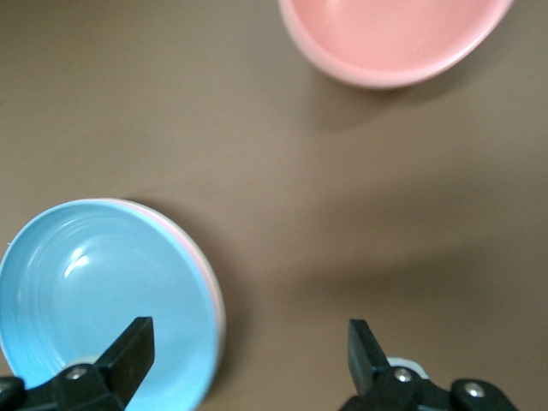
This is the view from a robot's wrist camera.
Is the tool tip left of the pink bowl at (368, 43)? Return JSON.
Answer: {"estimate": true}
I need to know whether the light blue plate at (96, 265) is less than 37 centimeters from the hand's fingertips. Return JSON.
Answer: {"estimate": true}
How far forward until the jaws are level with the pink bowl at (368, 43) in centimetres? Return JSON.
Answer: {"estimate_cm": 9.3}
